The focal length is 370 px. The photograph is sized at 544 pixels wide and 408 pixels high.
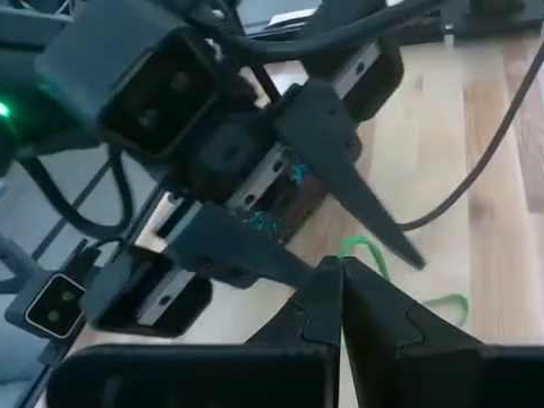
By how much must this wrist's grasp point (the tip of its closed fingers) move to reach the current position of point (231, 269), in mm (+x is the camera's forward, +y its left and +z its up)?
(49, 37, -8)

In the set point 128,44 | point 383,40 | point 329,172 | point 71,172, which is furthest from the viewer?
point 71,172

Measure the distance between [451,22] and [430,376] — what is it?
50.8 centimetres

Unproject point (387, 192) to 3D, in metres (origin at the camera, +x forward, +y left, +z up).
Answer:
(0.327, -0.105, 0.011)

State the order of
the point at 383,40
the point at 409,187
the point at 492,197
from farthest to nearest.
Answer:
the point at 409,187 → the point at 492,197 → the point at 383,40

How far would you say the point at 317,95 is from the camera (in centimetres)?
14.4

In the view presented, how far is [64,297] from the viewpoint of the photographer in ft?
1.061

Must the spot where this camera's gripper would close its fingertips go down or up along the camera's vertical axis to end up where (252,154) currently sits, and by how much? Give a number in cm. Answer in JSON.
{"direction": "up", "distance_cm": 4.0}

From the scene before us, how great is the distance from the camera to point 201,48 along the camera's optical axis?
13.4cm

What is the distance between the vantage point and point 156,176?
0.156 meters

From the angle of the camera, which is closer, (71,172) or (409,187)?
(409,187)

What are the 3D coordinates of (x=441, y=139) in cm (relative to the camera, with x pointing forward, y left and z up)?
(34.8, -16.7, 6.3)

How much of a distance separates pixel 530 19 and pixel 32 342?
890mm

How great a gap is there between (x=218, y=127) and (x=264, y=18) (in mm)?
525

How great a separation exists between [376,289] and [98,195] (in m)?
2.080

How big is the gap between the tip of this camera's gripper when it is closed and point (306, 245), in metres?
0.211

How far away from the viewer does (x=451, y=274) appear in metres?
0.257

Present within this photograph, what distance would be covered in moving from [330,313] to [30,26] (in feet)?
0.532

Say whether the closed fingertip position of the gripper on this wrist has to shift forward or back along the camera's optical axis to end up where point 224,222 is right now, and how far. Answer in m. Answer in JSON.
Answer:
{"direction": "forward", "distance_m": 0.039}

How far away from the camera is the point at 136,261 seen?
155 mm

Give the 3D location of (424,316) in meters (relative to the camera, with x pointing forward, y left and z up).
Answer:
(0.066, -0.028, -0.021)

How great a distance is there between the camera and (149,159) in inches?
5.80

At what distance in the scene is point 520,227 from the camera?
0.859 feet

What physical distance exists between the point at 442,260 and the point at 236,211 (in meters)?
0.181

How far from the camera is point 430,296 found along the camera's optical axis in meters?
0.252

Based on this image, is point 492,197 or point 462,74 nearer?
point 492,197

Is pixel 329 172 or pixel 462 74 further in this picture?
pixel 462 74
